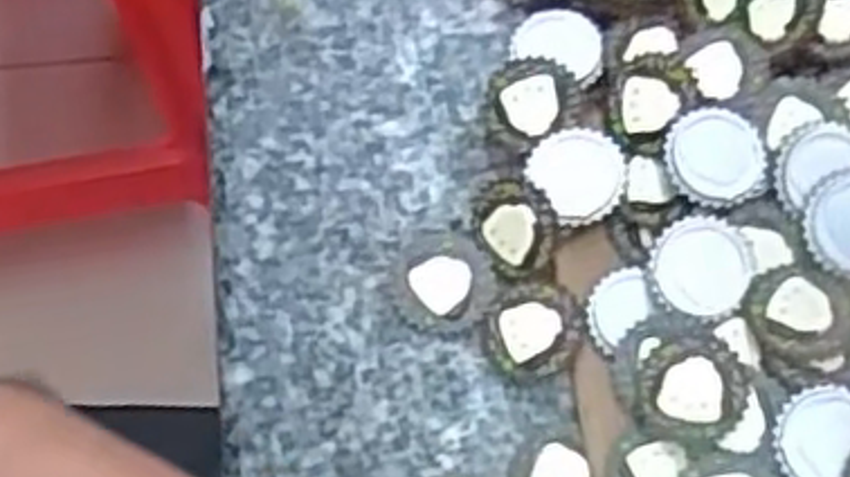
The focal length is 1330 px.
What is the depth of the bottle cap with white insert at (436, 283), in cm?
37.4
